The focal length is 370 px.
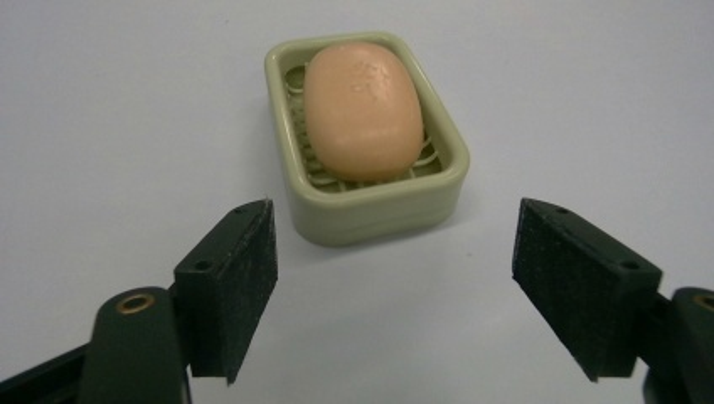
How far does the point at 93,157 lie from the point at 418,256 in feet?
0.592

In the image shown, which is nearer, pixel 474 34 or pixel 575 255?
pixel 575 255

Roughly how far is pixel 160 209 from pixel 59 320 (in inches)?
2.36

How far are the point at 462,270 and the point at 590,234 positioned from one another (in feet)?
0.306

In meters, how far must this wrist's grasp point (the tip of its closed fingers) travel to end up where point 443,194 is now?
0.058

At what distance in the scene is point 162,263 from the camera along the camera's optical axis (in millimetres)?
163

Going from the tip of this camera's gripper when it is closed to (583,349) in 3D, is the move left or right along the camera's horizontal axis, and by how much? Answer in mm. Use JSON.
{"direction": "right", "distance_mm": 36}

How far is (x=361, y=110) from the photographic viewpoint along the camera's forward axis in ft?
0.532

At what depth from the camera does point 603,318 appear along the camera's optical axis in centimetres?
6.9

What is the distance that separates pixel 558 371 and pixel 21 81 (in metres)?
0.336

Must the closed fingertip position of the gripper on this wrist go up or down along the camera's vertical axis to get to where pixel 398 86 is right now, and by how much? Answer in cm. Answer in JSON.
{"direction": "up", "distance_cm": 6.1}

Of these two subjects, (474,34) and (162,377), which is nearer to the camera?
(162,377)

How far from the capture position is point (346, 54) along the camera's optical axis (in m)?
0.181

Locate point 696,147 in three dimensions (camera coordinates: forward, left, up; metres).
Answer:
(0.219, -0.206, 0.033)

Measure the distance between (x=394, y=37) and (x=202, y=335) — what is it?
0.199 metres

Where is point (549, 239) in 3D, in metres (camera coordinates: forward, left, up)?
(0.083, -0.045, -0.009)

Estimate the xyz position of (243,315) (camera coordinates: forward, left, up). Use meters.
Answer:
(0.076, 0.023, -0.024)

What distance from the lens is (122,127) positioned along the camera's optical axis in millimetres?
210

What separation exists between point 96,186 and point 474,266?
192 millimetres

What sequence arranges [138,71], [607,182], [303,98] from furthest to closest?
[138,71], [607,182], [303,98]

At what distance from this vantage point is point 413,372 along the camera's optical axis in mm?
141

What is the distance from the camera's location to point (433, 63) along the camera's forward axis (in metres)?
0.257

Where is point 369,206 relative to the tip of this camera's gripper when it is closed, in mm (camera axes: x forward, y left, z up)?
(41, 5, 5)

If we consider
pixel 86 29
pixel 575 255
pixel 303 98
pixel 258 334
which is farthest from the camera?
pixel 86 29

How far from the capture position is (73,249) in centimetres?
16.5

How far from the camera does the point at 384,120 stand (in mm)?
161

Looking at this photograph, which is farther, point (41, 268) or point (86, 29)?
point (86, 29)
